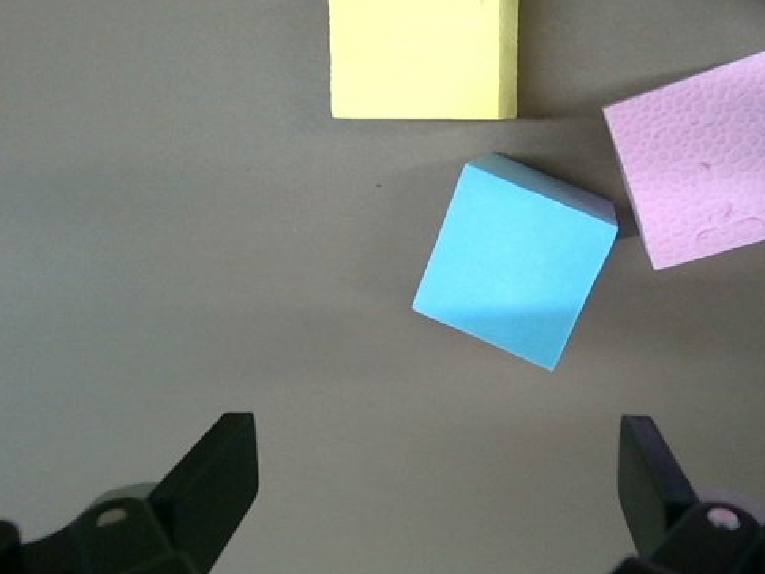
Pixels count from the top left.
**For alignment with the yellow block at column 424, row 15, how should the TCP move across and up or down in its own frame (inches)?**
To center the yellow block at column 424, row 15 on the tool axis, the gripper moves 0.3 inches left and 5.0 inches up.

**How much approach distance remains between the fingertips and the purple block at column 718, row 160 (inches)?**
The approach-axis offset between the TCP and the purple block at column 718, row 160 is 1.7 inches.

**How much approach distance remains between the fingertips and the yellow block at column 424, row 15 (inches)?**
The approach-axis offset between the TCP and the yellow block at column 424, row 15 is 2.3 inches.

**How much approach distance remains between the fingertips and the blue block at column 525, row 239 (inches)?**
The approach-axis offset between the TCP and the blue block at column 525, row 239 is 2.3 inches.

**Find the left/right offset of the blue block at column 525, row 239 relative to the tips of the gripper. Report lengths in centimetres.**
In the left-right direction, the blue block at column 525, row 239 is displaced from the claw by 2.8 centimetres right.

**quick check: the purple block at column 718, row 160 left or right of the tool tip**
To center on the purple block at column 718, row 160, the arm must translate right.

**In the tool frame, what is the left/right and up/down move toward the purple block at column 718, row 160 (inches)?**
Aligning the claw with the purple block at column 718, row 160 in gripper coordinates takes 3.5 inches right and 3.1 inches up.

